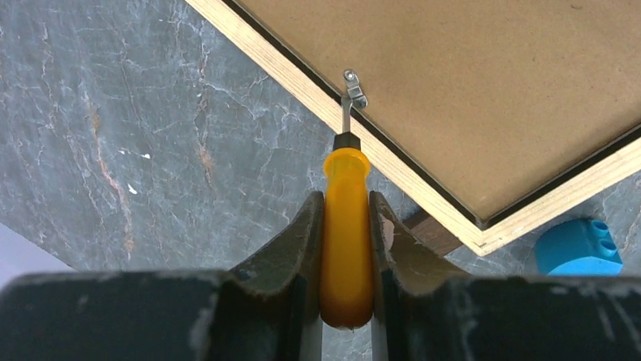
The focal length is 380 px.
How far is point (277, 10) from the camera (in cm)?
20.2
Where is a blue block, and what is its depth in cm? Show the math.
Location: (575, 247)
Edge pixels: (535, 247), (615, 247)
Span in pixels = 615 - 535 = 80 px
True span: about 4.2 cm
Distance from the camera = focal length * true span / span in pixels = 380 * 4.2 / 80 = 19.9 cm
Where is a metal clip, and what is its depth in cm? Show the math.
Location: (356, 93)
Edge pixels: (346, 69), (362, 108)
Span in pixels = sqrt((362 - 346)^2 + (108 - 69)^2) = 42 px
True span: about 2.3 cm
Distance from the camera = focal length * true span / span in pixels = 380 * 2.3 / 42 = 20.8 cm
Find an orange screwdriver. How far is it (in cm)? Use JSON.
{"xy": [345, 286], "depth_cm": 9.8}
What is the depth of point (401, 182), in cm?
22.0
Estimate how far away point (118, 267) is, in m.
0.396
